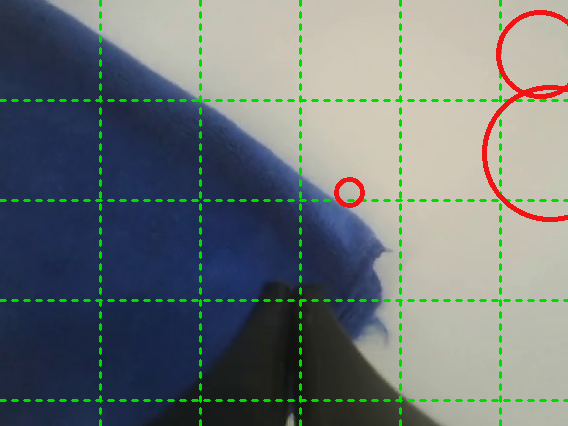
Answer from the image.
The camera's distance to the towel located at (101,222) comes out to 164 mm.
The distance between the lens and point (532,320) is 154 mm.
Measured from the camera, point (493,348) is 155 mm away.
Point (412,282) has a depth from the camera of 157 mm.
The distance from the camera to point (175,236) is 162 mm.
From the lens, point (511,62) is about 154 mm away.
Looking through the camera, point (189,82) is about 162 mm away.
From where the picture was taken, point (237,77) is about 161 mm away.
